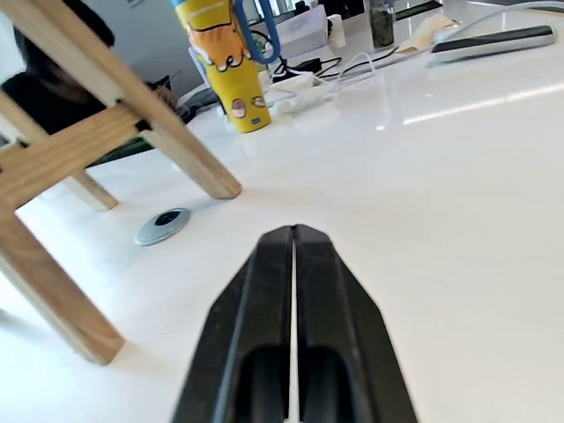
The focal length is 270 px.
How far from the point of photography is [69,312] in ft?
0.485

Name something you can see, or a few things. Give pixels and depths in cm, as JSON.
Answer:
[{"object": "small round metal disc", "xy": [163, 226], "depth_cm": 28.1}]

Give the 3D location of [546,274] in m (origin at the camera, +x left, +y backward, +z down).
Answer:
(-0.125, -0.127, 0.024)

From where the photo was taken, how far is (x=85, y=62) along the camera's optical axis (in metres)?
0.177

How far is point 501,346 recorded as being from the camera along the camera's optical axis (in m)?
0.111

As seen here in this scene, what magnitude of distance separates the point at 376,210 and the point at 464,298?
8.7 cm

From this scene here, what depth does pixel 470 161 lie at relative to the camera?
21.2cm

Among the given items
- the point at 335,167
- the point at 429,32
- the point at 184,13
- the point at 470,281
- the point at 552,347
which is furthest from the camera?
the point at 429,32

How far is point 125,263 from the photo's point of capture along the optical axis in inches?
9.94

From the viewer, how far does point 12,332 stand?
0.717 feet

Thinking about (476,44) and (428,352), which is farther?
(476,44)

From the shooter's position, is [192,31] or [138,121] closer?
[138,121]

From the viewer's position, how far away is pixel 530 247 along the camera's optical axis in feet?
0.461

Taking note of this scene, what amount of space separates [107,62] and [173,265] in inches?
6.10

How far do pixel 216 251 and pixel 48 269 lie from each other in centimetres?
10.6

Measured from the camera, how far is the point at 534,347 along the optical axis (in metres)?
0.107

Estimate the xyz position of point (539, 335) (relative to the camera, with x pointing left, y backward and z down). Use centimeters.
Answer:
(-10.5, -10.9, 4.6)

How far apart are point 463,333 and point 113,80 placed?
10.18 inches
